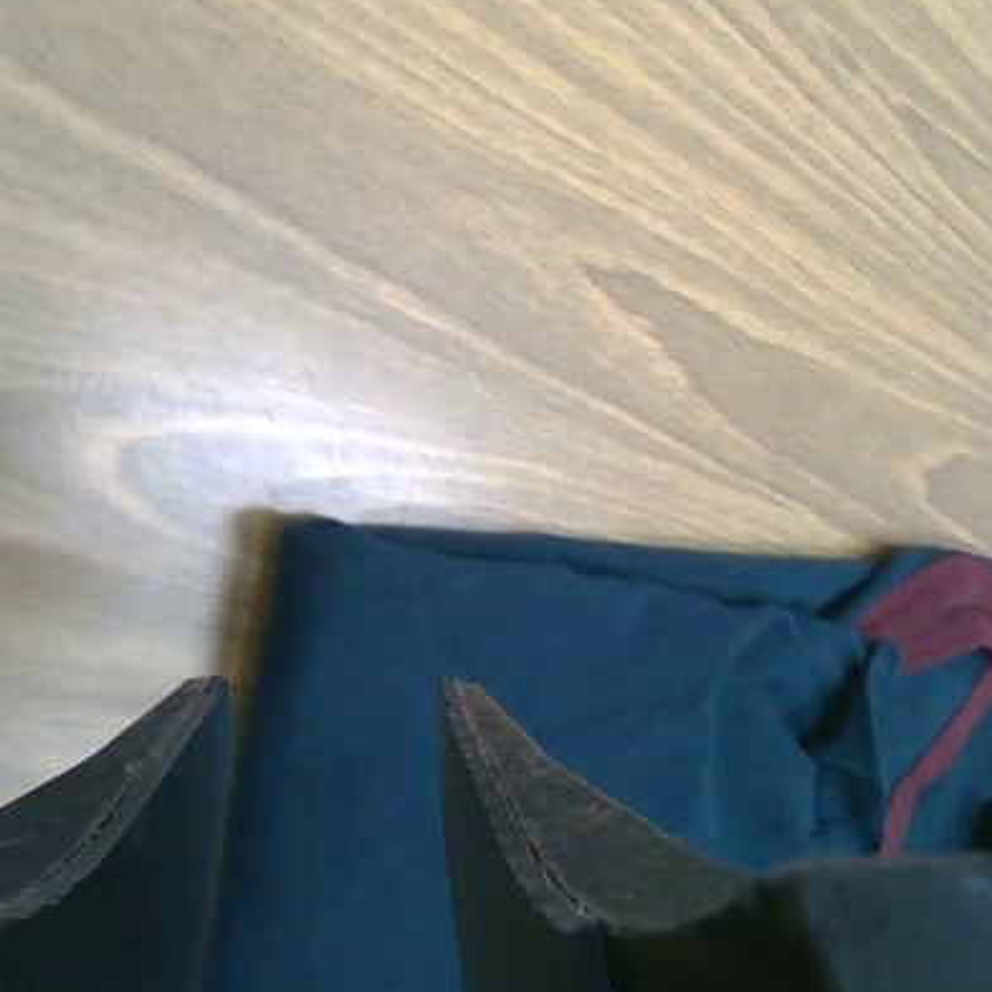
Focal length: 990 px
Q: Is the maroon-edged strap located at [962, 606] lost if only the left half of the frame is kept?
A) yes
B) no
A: A
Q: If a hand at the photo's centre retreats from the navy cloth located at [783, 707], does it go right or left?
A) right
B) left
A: B
